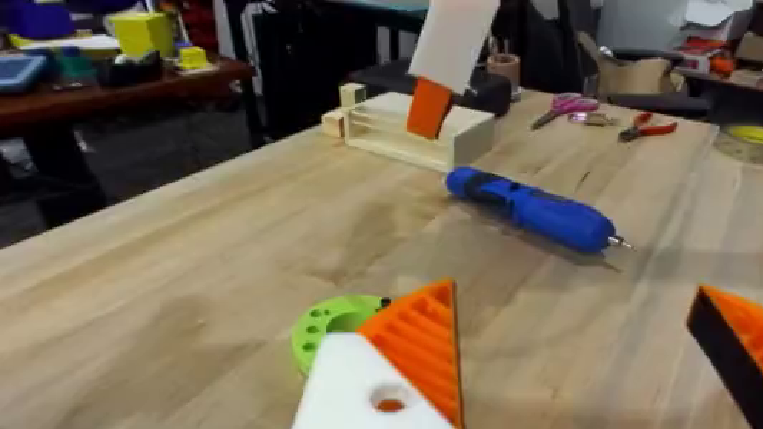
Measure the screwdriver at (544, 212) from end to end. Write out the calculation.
True span: about 21.9 cm
Edges: (449, 174), (632, 248)
Apparent span = sqrt((632 - 449)^2 + (248 - 174)^2) = 197 px
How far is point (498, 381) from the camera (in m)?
0.382
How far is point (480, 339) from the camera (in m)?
0.418
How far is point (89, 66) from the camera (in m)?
1.363
